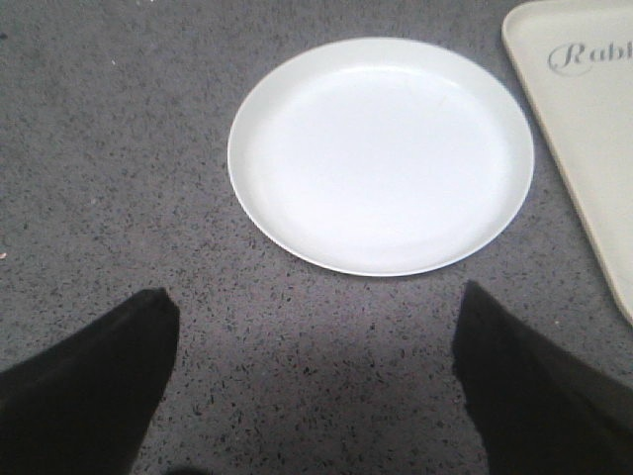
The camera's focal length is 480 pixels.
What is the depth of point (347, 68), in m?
0.35
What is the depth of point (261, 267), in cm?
28.3
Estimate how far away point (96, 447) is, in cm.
8.1
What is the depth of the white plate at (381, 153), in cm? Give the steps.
True size ~ 18.3 cm
Opposite edges: (228, 156), (532, 156)
Apparent size = 532 - 228 = 304 px
Distance from the camera = focal length * true size / apparent size = 480 * 18.3 / 304 = 28.9 cm
